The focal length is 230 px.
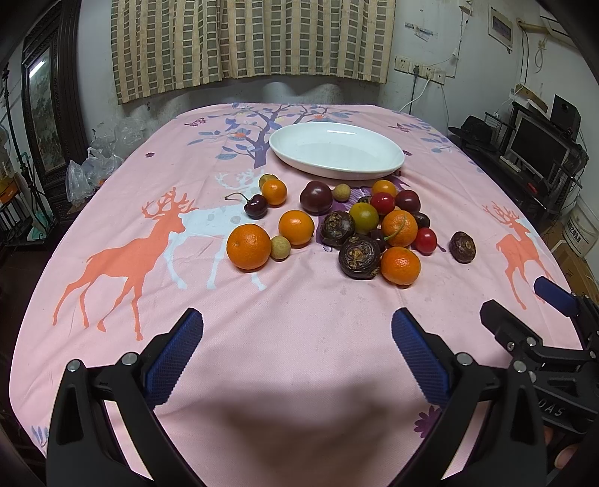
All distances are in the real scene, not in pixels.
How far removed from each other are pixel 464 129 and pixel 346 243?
1322 millimetres

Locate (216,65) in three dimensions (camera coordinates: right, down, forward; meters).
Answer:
(-0.340, -0.772, 0.712)

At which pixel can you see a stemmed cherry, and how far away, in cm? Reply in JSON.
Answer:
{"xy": [256, 206], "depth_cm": 28.2}

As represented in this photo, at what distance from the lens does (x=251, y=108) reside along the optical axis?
63.5cm

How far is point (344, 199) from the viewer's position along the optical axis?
310mm

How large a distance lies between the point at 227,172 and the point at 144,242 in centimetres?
18.8

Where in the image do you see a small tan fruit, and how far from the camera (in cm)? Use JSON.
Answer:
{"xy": [280, 247], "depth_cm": 23.6}

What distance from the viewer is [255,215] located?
0.29 m

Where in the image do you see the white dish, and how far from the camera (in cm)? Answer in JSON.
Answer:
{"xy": [337, 154], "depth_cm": 41.8}

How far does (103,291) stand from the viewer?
0.647ft

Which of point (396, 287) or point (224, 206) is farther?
point (224, 206)

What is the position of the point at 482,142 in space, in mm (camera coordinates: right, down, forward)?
(1014, -566, 853)

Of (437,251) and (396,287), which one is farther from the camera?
(437,251)

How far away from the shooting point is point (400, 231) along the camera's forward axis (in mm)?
241

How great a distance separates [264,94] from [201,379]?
1.22 meters

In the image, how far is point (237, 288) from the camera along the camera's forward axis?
0.709 ft

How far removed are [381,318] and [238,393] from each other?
140 millimetres

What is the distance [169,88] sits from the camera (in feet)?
2.76

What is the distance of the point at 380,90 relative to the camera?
97.7 cm

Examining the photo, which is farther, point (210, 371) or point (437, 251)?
point (437, 251)
